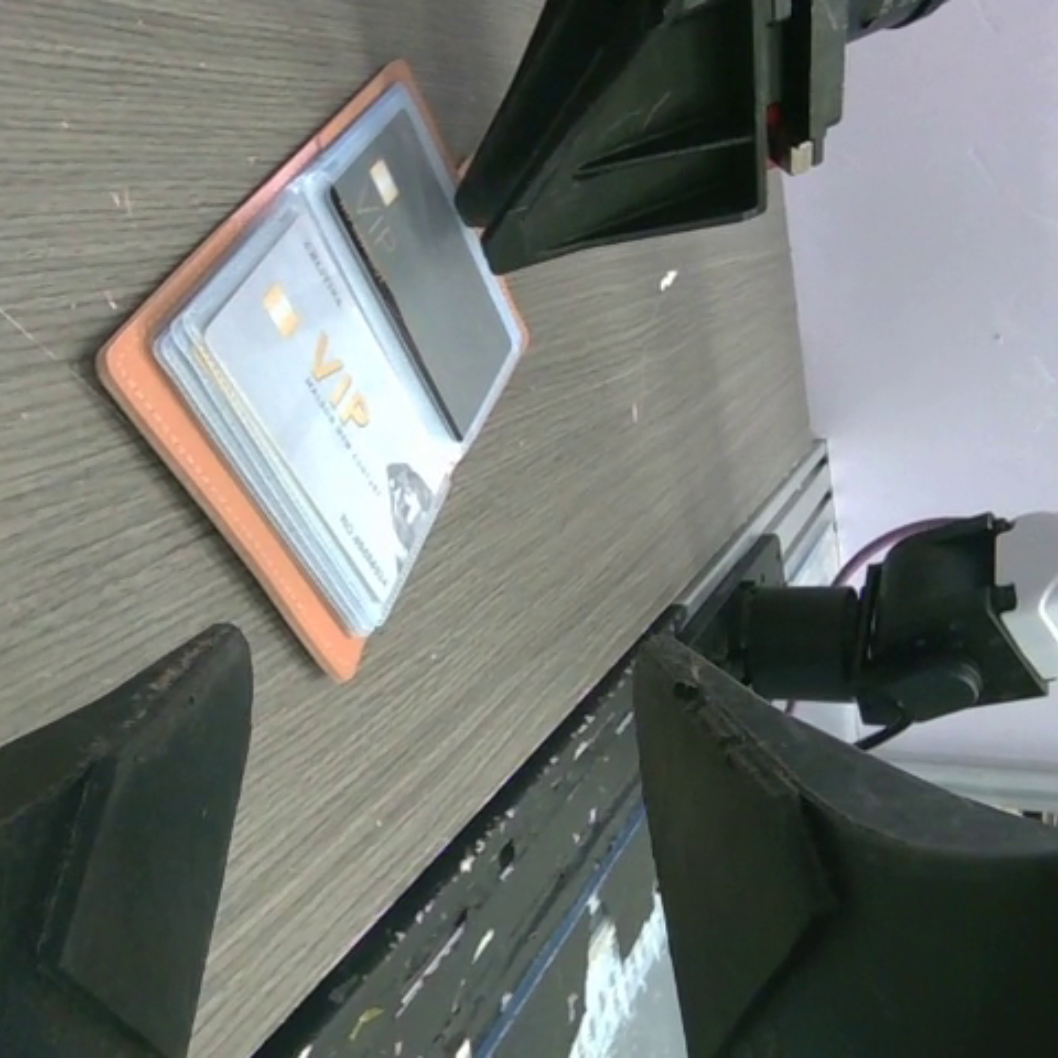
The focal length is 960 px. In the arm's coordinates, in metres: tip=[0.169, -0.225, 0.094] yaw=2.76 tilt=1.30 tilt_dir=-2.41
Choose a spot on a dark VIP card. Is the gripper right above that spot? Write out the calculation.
Dark VIP card: pixel (393, 199)
Spot straight below the gripper: (100, 659)
Error right in the picture: about 0.076 m
Error up in the picture: about 0.132 m
Picture right, in the arm's axes = (cos(yaw), sin(yaw)) = (cos(2.76), sin(2.76)) = (-0.928, 0.372)
Picture up, in the arm's axes = (-sin(yaw), cos(yaw)) = (-0.372, -0.928)
Move = error right * picture right + error up * picture up = 0.076 * (-0.928, 0.372) + 0.132 * (-0.372, -0.928) = (-0.120, -0.094) m
Target = tip + move = (0.169, -0.225) + (-0.120, -0.094) = (0.049, -0.319) m
Length of the move = sqrt((-0.120)^2 + (-0.094)^2) = 0.152 m
Lined up (within 0.02 m)? 0.152 >= 0.02, so no
